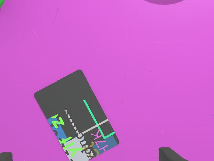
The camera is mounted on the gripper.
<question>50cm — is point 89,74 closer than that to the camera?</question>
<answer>yes</answer>
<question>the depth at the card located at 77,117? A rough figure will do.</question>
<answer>24cm</answer>
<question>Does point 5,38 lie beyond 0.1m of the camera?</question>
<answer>yes</answer>
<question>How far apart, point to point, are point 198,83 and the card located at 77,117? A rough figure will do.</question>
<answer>13cm</answer>
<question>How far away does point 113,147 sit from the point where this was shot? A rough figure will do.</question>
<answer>24cm</answer>
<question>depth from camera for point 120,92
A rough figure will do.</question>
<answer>24cm</answer>
